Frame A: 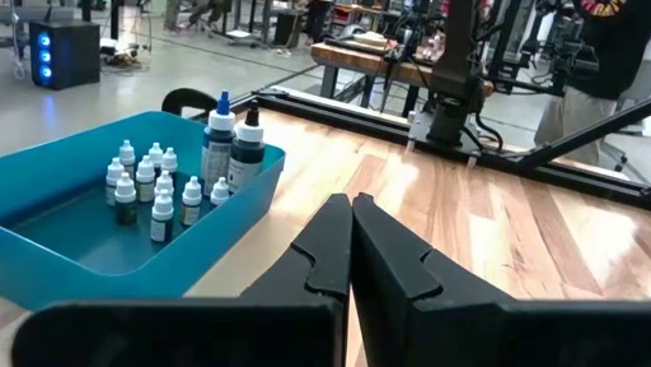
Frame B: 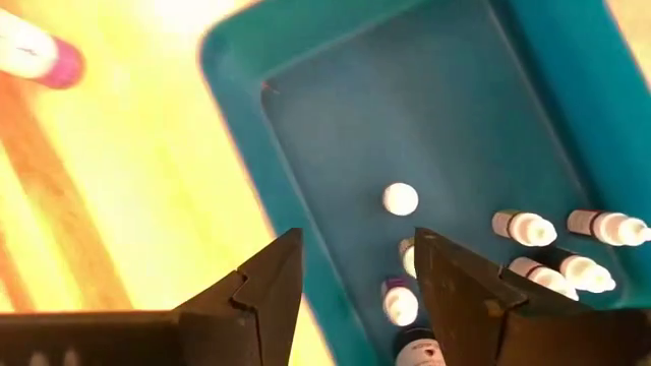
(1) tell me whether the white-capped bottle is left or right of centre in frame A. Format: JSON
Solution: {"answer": "left"}
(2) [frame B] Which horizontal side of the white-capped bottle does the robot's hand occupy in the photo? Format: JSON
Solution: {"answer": "left"}
